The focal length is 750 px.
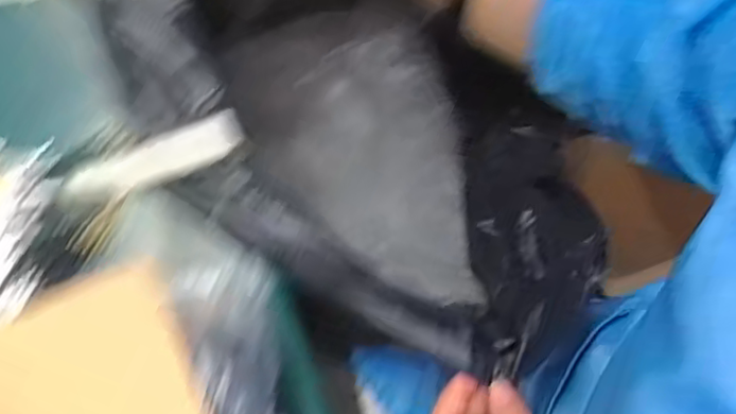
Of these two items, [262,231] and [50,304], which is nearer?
[50,304]

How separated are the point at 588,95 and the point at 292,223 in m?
0.21

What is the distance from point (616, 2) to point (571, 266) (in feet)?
0.56

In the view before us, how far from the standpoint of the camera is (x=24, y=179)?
419 millimetres

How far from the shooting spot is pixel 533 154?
2.241 feet

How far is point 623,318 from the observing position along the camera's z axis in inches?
19.03

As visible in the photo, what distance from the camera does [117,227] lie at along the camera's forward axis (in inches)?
16.14

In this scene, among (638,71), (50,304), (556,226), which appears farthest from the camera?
(556,226)

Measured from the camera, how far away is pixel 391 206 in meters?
0.88

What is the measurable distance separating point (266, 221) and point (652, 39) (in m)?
0.25

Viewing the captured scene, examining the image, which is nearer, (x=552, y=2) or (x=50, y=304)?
(x=50, y=304)

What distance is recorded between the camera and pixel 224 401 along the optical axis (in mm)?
300

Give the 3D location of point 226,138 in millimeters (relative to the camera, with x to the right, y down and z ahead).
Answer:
(-82, -40, 435)

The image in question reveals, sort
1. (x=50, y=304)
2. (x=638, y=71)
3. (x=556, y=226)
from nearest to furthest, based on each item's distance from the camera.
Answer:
(x=50, y=304) < (x=638, y=71) < (x=556, y=226)

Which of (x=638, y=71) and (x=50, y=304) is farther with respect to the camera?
(x=638, y=71)

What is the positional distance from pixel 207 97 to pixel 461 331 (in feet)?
0.66

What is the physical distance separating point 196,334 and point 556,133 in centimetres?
45.9

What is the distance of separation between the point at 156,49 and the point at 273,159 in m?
0.44

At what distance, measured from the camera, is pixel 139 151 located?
0.43 m

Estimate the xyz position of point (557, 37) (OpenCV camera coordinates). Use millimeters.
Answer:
(124, -111, 490)

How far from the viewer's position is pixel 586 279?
0.49 metres

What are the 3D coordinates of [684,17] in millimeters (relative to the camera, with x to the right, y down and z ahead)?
(177, -106, 417)

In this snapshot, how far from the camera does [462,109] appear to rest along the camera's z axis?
751 millimetres
